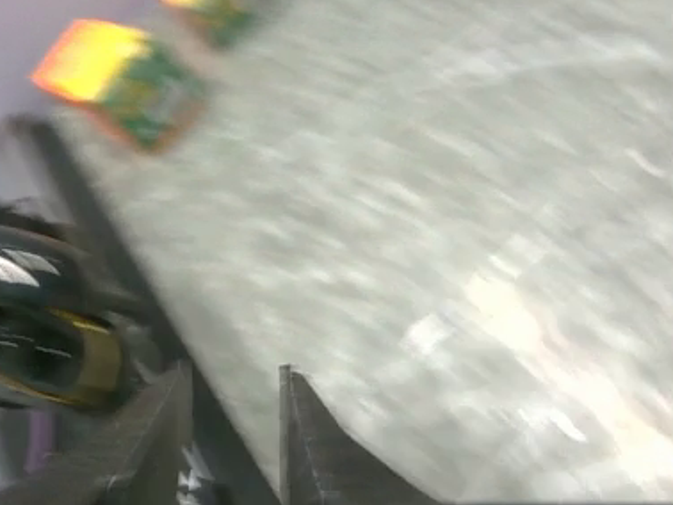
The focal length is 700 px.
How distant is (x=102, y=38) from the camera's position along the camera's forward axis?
1.921 feet

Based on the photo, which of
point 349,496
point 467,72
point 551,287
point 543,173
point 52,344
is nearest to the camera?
point 349,496

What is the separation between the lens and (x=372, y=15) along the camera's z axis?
540mm

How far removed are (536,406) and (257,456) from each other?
0.154 metres

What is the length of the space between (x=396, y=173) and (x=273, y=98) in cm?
14.7

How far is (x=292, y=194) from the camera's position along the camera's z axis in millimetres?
482

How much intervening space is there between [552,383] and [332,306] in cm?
13.5

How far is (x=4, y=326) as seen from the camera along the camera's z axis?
0.174 meters

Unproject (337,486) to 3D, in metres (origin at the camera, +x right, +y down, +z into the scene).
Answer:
(0.000, 0.029, 0.085)

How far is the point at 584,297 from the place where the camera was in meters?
0.351

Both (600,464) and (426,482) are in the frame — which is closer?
(600,464)

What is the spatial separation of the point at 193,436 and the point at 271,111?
0.837ft

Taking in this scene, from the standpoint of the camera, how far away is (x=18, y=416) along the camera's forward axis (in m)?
0.492

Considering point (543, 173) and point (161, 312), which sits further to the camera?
point (161, 312)

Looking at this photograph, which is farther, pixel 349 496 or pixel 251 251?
pixel 251 251

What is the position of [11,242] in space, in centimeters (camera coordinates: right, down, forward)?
(-7.7, -0.3, 15.9)

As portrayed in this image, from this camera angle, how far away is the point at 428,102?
46.8cm

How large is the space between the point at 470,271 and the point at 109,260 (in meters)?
0.297

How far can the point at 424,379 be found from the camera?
0.366 m

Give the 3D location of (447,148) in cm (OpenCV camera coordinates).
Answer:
(6.6, -6.2, 44.0)

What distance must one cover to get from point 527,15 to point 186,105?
270 millimetres

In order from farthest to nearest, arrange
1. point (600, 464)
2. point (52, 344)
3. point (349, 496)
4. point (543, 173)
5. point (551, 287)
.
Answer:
point (543, 173), point (551, 287), point (600, 464), point (52, 344), point (349, 496)

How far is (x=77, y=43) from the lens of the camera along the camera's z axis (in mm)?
604
